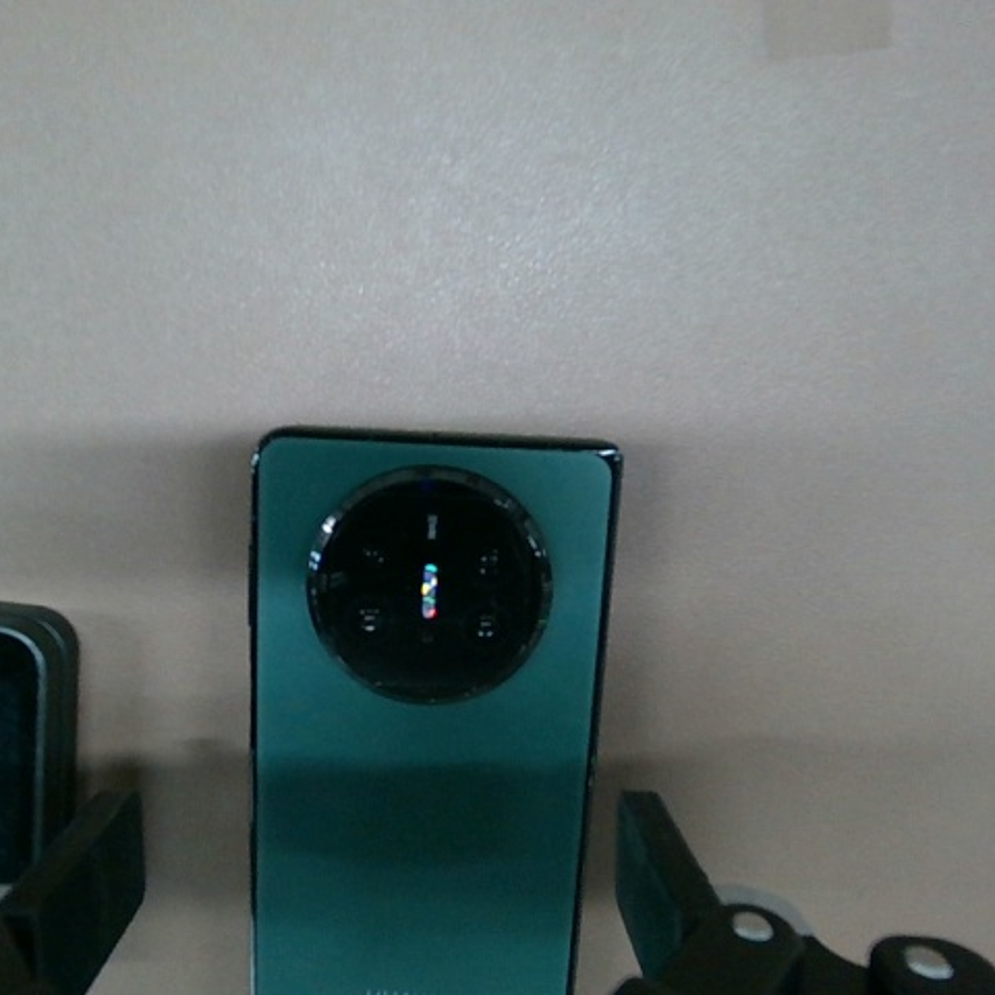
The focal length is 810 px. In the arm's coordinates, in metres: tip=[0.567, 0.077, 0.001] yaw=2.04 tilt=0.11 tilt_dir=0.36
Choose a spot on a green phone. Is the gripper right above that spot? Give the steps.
Green phone: pixel (432, 705)
Where the gripper would land: (381, 810)
Offset right in the image ≈ 0.011 m
Offset up in the image ≈ 0.024 m
Image right, in the arm's axes = (cos(yaw), sin(yaw)) = (cos(2.04), sin(2.04)) = (-0.452, 0.892)
Image up, in the arm's axes = (-sin(yaw), cos(yaw)) = (-0.892, -0.452)
Move = offset right * image right + offset up * image up = 0.011 * (-0.452, 0.892) + 0.024 * (-0.892, -0.452) = (-0.026, -0.001) m
Target = tip + move = (0.567, 0.077) + (-0.026, -0.001) = (0.541, 0.076) m
Length of the move = sqrt((-0.026)^2 + (-0.001)^2) = 0.026 m
Lined up (within 0.02 m)? 0.026 >= 0.02, so no
